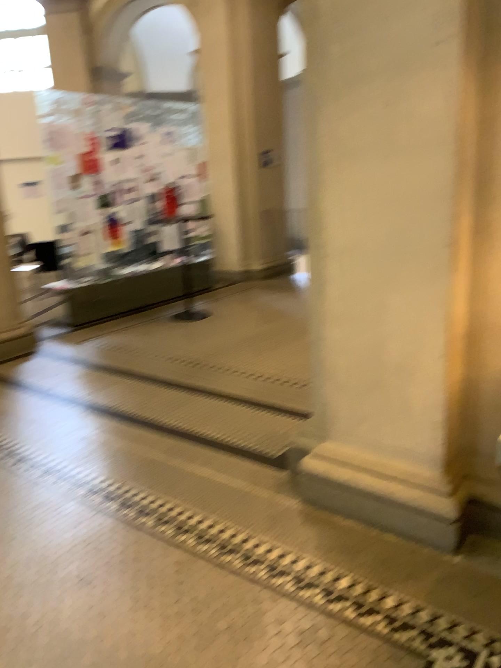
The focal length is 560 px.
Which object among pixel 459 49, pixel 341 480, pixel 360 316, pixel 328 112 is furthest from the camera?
pixel 341 480

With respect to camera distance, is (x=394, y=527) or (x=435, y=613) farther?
(x=394, y=527)

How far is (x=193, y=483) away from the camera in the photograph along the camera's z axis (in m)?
2.85

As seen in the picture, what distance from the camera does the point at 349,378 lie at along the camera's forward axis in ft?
7.82

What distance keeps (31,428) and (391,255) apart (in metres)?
2.61

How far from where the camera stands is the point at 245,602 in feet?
6.66

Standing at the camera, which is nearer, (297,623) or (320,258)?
(297,623)

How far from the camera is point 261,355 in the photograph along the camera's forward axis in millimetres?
4863

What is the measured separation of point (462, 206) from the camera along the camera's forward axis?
6.78 feet

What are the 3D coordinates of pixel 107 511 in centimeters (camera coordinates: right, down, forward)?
(-68, 85, 264)

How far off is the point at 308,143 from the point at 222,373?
2.50 m

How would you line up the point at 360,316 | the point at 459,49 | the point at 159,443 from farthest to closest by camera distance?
the point at 159,443
the point at 360,316
the point at 459,49

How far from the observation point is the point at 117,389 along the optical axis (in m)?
4.24

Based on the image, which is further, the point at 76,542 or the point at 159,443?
the point at 159,443

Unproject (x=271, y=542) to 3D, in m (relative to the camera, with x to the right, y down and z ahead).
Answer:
(0.08, 0.89, 2.35)

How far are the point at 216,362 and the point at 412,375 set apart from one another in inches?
105

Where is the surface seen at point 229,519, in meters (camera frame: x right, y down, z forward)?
(-0.10, 0.85, 2.53)

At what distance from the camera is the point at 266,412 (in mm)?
3641

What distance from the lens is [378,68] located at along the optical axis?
1989 mm

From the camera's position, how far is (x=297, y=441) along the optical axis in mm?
3070

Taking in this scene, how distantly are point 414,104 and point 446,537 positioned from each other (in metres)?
1.64

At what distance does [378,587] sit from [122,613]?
0.94 metres

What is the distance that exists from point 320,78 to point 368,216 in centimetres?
56
